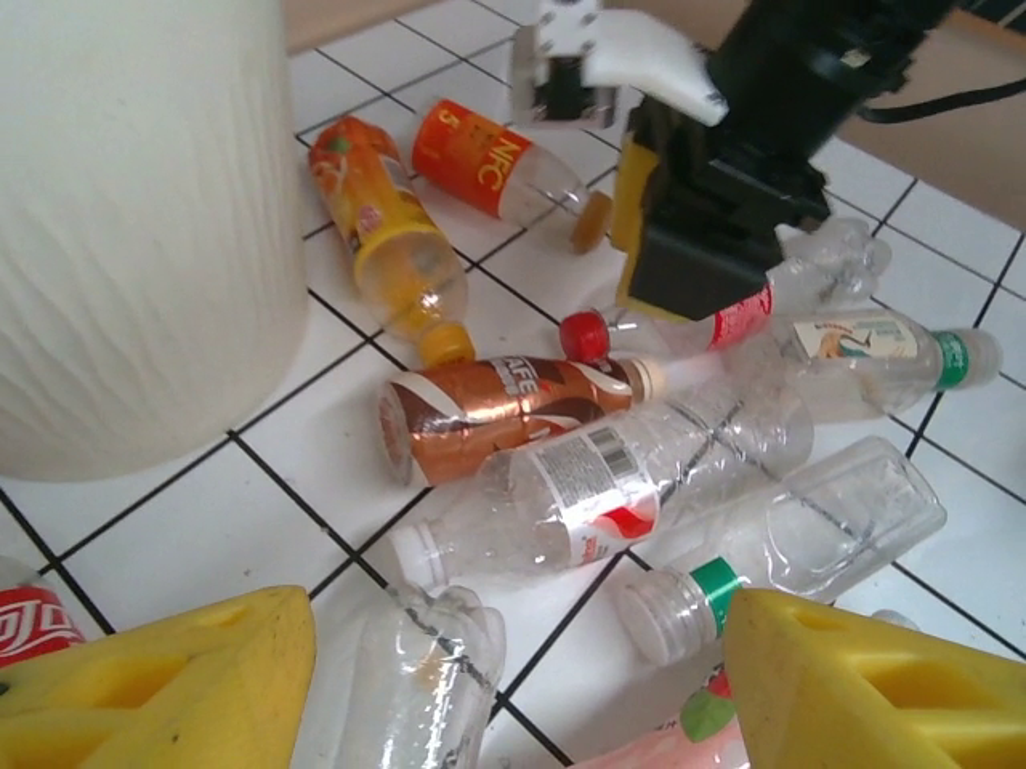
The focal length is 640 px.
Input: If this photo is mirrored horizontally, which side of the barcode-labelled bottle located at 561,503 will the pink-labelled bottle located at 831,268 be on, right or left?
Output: Left.
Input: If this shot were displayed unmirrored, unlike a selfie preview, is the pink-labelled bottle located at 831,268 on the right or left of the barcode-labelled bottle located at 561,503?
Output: Right.
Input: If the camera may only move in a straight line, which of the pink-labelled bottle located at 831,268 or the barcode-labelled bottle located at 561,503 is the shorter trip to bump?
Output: The barcode-labelled bottle.
